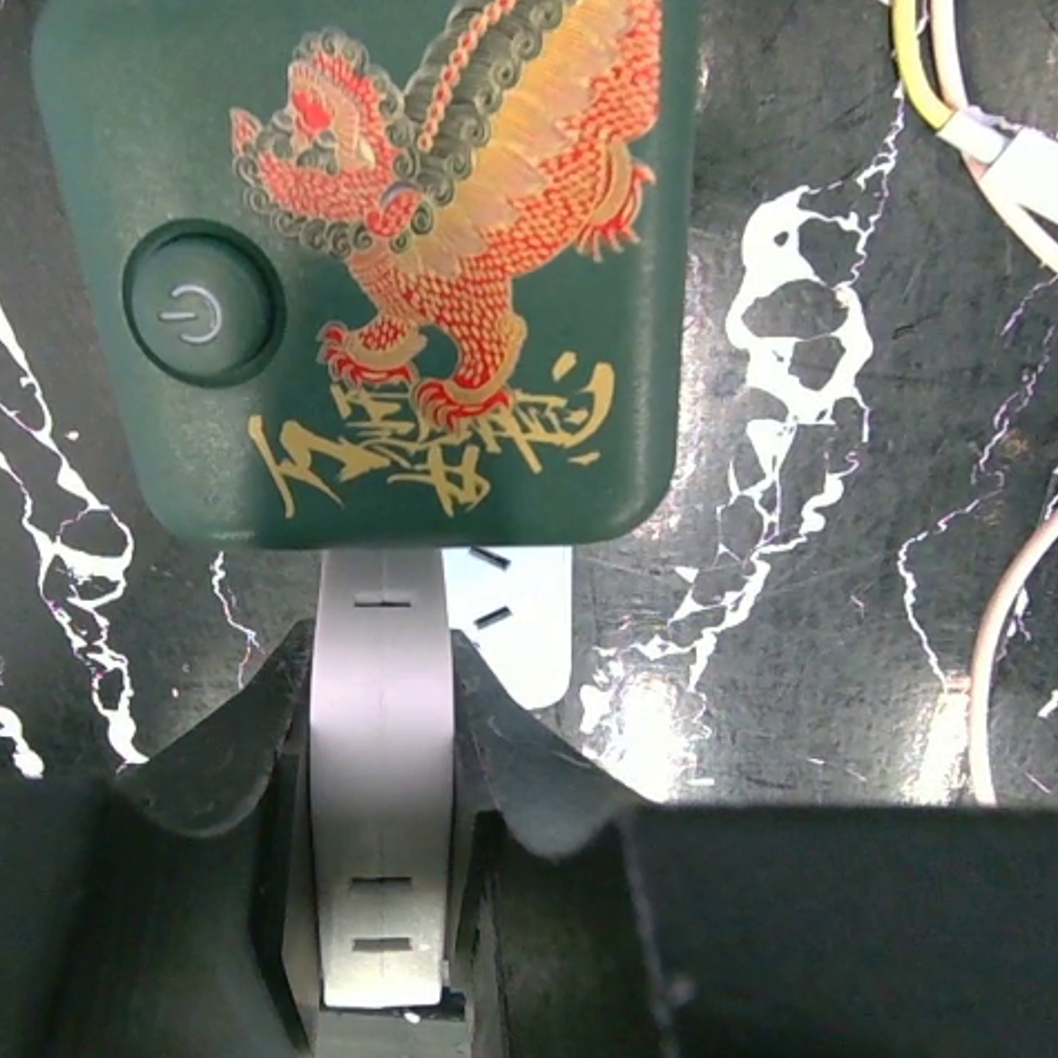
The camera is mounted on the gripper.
Operator: To pick up the round power button at [199, 293], how wide is it across?
Robot: approximately 13 millimetres
Operator: Let me check the distance from the dark green plug block at [378, 215] to the round power button at [199, 293].
Robot: approximately 17 millimetres
